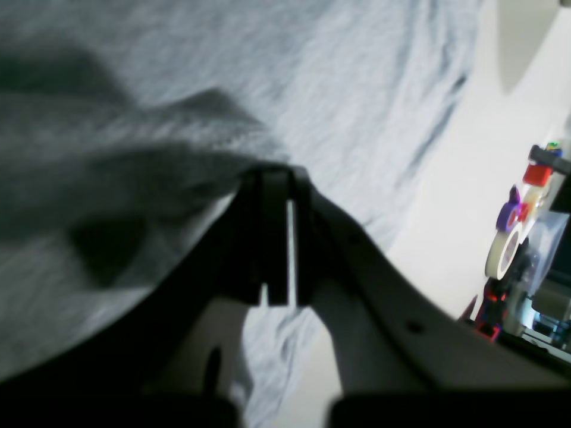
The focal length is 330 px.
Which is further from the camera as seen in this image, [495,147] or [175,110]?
[495,147]

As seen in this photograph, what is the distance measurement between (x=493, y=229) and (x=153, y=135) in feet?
1.99

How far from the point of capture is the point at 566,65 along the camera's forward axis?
61.6 centimetres

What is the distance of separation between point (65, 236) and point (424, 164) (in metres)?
0.29

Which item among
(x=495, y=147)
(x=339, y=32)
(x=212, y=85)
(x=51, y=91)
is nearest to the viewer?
(x=51, y=91)

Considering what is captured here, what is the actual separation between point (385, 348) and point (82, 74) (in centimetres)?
12.3

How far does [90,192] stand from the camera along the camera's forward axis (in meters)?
0.11

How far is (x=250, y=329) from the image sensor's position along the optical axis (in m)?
0.20

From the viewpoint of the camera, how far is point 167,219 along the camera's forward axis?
0.13 meters

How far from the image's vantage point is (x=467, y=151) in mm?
377

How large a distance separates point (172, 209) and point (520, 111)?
549mm

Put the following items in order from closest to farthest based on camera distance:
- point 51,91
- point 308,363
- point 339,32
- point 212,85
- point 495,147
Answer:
1. point 51,91
2. point 212,85
3. point 339,32
4. point 308,363
5. point 495,147

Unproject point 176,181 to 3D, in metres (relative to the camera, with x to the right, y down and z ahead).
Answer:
(-0.043, -0.013, 0.129)

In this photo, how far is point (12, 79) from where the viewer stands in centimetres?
9.7

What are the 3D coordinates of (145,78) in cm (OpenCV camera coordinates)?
(-5.3, -5.1, 12.3)

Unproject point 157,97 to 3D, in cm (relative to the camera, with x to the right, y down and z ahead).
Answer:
(-4.9, -4.4, 12.4)

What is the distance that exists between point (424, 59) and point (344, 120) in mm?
105

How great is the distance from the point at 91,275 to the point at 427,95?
275 millimetres

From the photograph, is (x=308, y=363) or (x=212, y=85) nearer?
(x=212, y=85)

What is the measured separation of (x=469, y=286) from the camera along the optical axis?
0.56 m

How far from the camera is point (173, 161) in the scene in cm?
12.6

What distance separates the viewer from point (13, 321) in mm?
114

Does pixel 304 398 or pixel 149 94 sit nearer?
pixel 149 94
